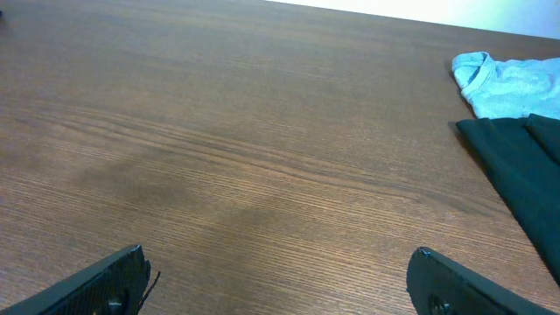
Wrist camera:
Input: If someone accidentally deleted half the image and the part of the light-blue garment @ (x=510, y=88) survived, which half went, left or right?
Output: Left
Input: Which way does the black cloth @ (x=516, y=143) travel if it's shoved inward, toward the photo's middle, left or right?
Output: Left
